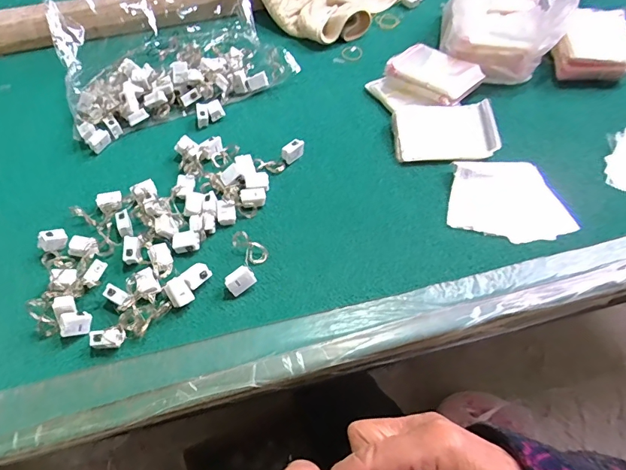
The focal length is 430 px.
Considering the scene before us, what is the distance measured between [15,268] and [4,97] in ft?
1.111

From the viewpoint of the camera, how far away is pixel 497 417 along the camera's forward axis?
84.8cm

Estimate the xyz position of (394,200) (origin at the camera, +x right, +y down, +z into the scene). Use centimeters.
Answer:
(8.5, -3.7, 50.0)

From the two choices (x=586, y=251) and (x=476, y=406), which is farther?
(x=476, y=406)

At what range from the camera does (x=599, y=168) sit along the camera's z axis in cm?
54.2

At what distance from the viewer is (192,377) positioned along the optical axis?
360 millimetres

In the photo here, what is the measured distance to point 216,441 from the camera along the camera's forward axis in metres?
0.784

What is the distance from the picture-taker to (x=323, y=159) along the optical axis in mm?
537

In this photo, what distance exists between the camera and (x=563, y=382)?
1.003 metres

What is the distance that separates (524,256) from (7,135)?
66.7 cm

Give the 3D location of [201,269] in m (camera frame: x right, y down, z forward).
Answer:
(-0.114, 0.035, 0.411)

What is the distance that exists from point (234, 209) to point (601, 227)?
37.7 cm

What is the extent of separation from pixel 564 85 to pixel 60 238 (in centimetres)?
67.4

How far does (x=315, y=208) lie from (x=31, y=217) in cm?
33.5

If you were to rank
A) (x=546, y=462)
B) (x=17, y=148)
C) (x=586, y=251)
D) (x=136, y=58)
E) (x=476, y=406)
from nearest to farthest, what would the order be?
(x=546, y=462) → (x=586, y=251) → (x=17, y=148) → (x=136, y=58) → (x=476, y=406)

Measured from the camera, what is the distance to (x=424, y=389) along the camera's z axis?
942 millimetres

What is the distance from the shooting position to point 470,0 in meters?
0.618

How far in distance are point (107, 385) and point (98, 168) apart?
0.288 m

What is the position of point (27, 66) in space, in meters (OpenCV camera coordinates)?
(-0.462, -0.272, 0.640)

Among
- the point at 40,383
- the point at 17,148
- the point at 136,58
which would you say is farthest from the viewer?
the point at 136,58

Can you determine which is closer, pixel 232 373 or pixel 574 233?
pixel 232 373

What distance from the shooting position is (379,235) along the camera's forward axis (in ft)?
1.547

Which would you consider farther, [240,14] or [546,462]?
[240,14]
